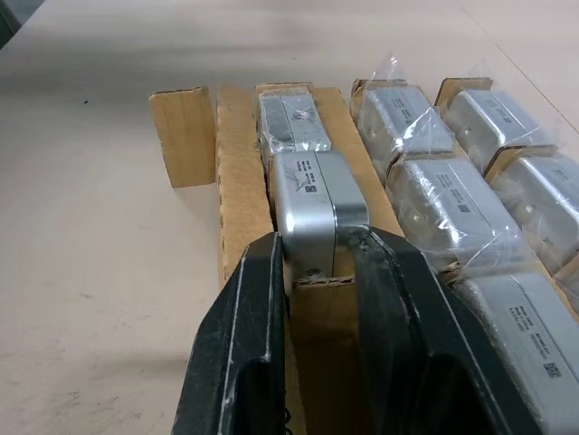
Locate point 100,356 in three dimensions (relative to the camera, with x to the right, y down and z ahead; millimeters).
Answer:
(-66, 50, 127)

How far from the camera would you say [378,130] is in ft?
0.468

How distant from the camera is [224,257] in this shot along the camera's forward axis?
0.109 metres

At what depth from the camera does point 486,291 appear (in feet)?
0.310

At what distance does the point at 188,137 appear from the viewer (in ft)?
0.533

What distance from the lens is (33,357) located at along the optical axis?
127 mm

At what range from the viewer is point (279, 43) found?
0.286 m

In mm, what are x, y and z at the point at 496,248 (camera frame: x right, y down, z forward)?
(62, 9, 104)

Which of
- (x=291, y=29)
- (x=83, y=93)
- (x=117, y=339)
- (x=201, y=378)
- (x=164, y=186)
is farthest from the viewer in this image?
(x=291, y=29)

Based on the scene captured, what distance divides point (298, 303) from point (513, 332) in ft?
0.180

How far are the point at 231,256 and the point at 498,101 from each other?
13.9 centimetres

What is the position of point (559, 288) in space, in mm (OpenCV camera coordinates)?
(79, 21, 102)

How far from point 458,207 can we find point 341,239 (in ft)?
0.146

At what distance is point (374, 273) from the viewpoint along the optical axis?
0.076 m

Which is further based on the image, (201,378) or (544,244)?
(544,244)

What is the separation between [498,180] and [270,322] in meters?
0.120

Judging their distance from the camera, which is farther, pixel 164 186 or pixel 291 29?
pixel 291 29

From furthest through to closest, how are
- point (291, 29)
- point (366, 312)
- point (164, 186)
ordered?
point (291, 29) → point (164, 186) → point (366, 312)

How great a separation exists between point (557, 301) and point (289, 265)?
0.235 ft

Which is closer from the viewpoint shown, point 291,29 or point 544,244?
point 544,244

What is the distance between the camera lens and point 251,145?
14.6cm

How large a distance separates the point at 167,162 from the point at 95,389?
9.7cm

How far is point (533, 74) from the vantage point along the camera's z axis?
26.7 centimetres
